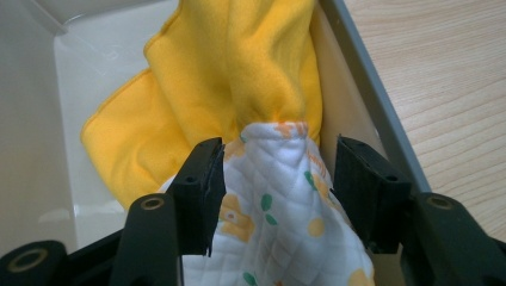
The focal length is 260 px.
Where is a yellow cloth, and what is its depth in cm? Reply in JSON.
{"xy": [236, 93], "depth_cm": 8.1}
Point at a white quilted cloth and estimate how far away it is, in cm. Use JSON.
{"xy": [287, 242], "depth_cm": 8.3}
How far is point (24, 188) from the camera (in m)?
0.146
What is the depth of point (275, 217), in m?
0.084
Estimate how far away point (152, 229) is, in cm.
5.8
